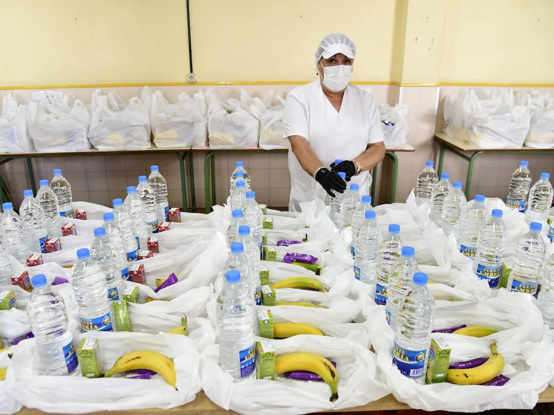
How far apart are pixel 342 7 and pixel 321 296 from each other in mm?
3566

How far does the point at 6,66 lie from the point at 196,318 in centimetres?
415

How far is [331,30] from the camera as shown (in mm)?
4331

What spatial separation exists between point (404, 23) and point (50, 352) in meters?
4.15

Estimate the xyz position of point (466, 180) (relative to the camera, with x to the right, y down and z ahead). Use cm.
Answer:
(201, -29, 460)

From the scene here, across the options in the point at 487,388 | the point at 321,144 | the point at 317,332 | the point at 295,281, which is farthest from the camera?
the point at 321,144

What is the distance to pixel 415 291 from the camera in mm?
1350

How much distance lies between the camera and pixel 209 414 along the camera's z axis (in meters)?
1.21

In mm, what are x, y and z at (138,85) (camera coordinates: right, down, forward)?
(-1431, -1260, 4350)

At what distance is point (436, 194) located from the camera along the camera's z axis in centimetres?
238

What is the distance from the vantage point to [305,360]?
1299 millimetres

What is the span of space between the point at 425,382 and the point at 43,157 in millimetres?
4474

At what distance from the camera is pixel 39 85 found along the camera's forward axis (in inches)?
168

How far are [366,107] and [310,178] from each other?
58cm

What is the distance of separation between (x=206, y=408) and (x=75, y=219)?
144 centimetres

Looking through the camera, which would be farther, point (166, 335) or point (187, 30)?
point (187, 30)

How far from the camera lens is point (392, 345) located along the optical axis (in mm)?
1319

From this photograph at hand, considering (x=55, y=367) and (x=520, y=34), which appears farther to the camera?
(x=520, y=34)

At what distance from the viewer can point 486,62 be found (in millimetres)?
4505

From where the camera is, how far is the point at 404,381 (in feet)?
3.97

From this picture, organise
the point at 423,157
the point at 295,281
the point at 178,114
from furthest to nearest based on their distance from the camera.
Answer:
the point at 423,157 > the point at 178,114 > the point at 295,281

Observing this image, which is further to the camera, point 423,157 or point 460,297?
point 423,157

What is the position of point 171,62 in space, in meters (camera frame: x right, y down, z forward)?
(-1.08, -1.49, 4.33)
